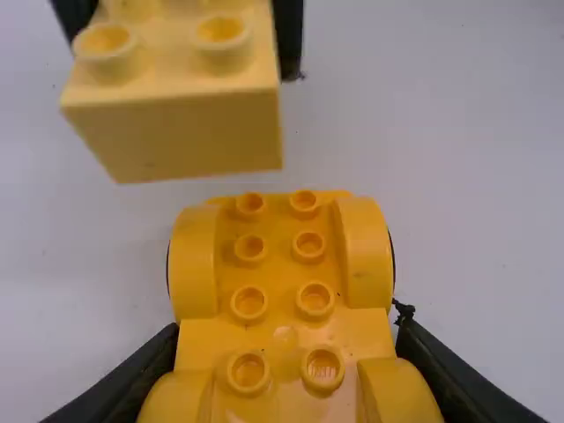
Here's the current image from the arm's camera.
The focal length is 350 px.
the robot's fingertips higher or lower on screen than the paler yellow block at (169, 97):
Lower.
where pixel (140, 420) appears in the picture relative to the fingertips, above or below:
Below.
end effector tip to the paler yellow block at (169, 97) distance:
71 mm.
